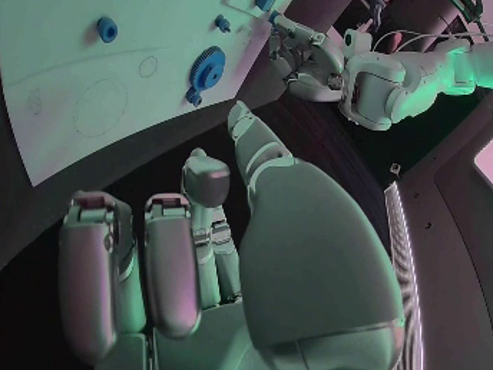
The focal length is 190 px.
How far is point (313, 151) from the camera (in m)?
1.540
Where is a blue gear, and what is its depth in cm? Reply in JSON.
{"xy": [207, 70], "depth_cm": 24.3}
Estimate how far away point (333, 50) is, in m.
0.246
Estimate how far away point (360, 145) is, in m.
2.103
